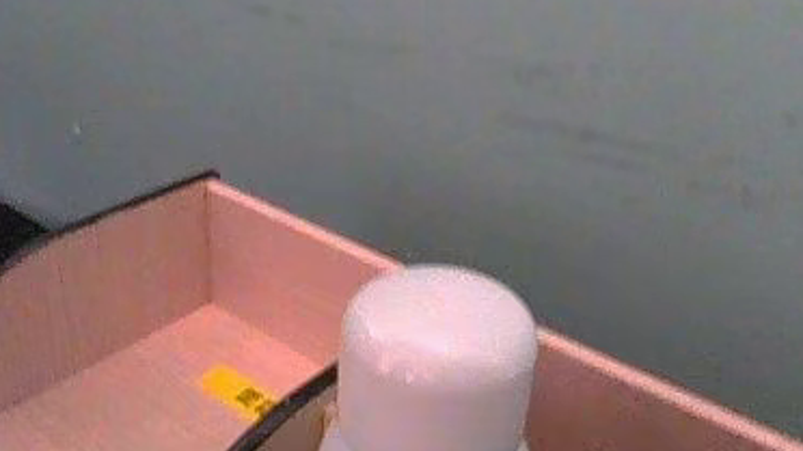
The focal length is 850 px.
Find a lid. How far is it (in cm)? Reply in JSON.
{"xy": [441, 344], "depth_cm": 14.2}
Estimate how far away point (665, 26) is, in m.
0.28
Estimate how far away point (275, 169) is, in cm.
41.5
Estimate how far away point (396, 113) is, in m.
0.36
